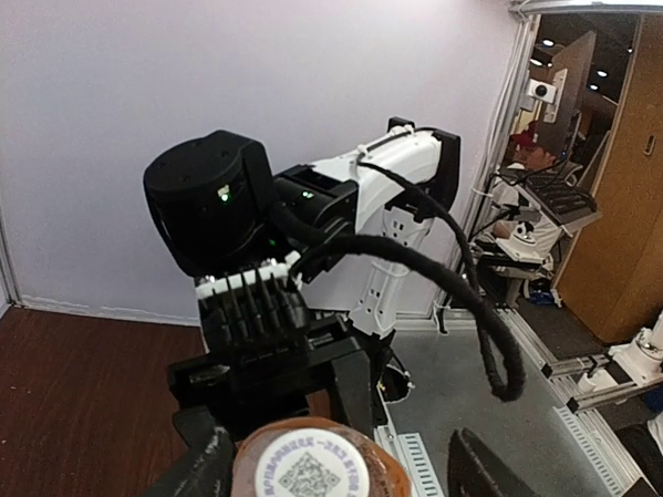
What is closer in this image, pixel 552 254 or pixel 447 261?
pixel 447 261

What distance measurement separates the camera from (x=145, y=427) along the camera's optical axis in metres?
0.471

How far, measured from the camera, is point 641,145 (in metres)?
1.901

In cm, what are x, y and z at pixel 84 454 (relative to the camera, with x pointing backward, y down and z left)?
(-39.8, 29.2, 35.6)

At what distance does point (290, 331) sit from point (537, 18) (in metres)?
0.753

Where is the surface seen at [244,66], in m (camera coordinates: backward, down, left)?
(-0.560, -0.302, 0.146)

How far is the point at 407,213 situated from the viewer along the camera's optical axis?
48.4cm

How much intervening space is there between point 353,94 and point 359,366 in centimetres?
54.3

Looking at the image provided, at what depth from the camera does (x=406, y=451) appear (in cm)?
52.2

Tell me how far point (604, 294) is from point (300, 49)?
8.867 ft

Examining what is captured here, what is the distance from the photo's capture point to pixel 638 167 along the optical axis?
1945mm

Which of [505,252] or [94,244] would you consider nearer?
[94,244]

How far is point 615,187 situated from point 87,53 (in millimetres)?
2995

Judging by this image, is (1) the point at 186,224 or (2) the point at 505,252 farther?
(2) the point at 505,252

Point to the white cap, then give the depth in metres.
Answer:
(310,478), 0.075 metres

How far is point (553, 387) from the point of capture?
0.693 metres

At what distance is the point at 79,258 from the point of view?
2.145 feet

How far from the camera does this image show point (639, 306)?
2059mm
